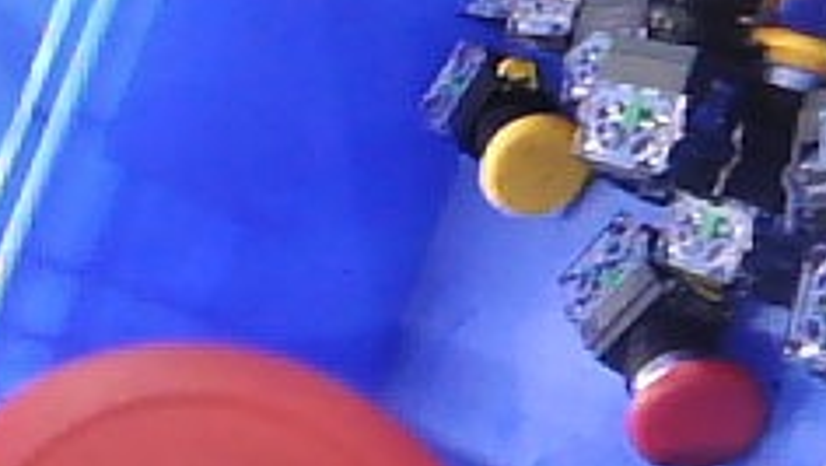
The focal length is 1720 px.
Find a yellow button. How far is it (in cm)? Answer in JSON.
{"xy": [530, 169], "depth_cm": 58.5}
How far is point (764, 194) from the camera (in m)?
0.486
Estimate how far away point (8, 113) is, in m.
1.056
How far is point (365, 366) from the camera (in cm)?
65.8
